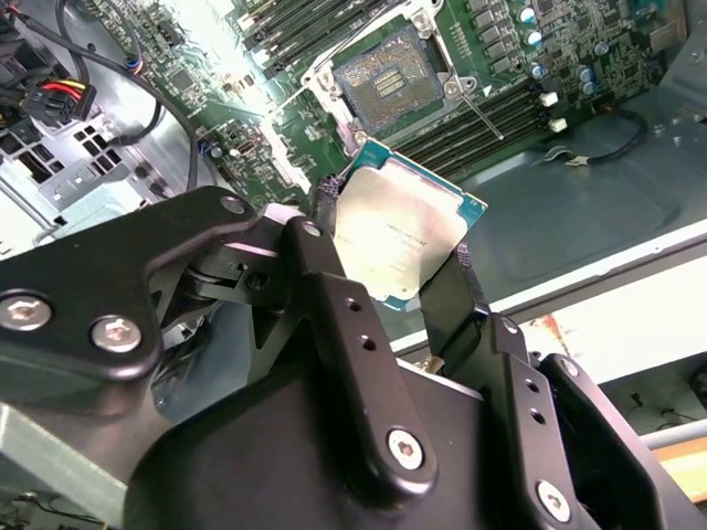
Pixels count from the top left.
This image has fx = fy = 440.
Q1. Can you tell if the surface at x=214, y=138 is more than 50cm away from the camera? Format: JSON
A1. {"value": false}

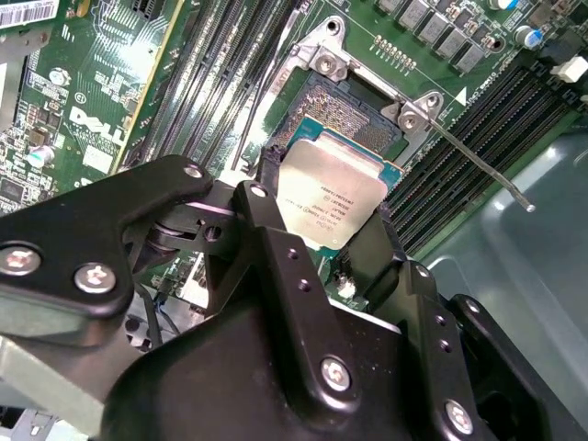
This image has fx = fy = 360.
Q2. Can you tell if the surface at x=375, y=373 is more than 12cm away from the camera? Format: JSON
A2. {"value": false}

